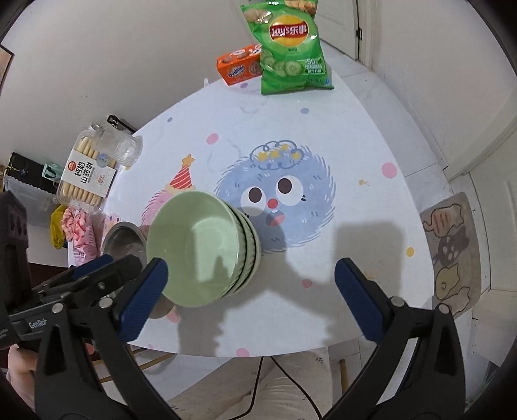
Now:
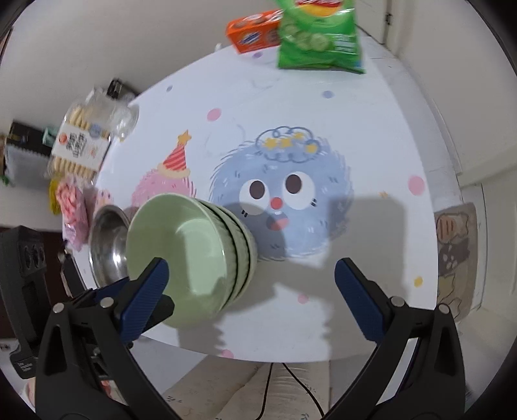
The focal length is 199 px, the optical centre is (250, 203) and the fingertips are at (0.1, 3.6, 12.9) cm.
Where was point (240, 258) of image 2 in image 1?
[248, 248]
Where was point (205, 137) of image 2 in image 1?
[207, 158]
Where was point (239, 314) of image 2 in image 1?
[247, 308]
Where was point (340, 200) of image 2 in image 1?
[325, 193]
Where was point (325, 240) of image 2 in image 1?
[317, 227]
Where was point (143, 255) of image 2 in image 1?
[163, 250]
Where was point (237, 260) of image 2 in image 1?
[246, 249]
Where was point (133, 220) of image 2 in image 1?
[153, 222]
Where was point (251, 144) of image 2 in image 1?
[246, 159]
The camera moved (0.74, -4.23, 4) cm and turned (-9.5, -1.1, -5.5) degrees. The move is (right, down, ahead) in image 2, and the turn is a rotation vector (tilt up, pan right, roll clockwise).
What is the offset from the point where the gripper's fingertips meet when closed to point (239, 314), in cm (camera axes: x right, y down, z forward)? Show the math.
Match in image 1: (247, 308)
Lens distortion: large, but it mostly cancels out here
Without the rotation = (247, 308) rotated by (9.5, 1.1, 5.5) degrees = (243, 268)
Disparity in y = 268 − 314 = -46 px
Pixels from centre = 268 − 203 = 65 px
Depth = (focal length × move down − pixels from centre × move ahead) ÷ disparity = (199 × (-4.23) − 65 × 4) ÷ (-46) = (-841.77 − 260) ÷ (-46) = -1101.77 ÷ (-46) = 24.0 cm
Right of the camera ≈ -1.4 cm
Down from the camera ≈ 15.2 cm
Offset = (right, down, depth) − fingertips = (-1.4, 15.2, 24.0) − (0.1, 3.6, 12.9) = (-1.5, 11.6, 11.1) cm
Is that point where the fingertips would close? no
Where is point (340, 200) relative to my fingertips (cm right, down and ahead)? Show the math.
Match in image 1: (325, 193)
Lens distortion: small
Without the rotation = (325, 193) rotated by (9.5, 1.1, 5.5) degrees = (333, 167)
Disparity in y = 167 − 200 = -33 px
Pixels from centre = 167 − 203 = -36 px
Depth = (focal length × move down − pixels from centre × move ahead) ÷ disparity = (199 × (-4.23) − (-36) × 4) ÷ (-33) = (-841.77 − (-144)) ÷ (-33) = -697.77 ÷ (-33) = 21.1 cm
Right of the camera ≈ 10.4 cm
Down from the camera ≈ -0.3 cm
Offset = (right, down, depth) − fingertips = (10.4, -0.3, 21.1) − (0.1, 3.6, 12.9) = (10.3, -3.9, 8.2) cm
Is that point where the fingertips would close? no
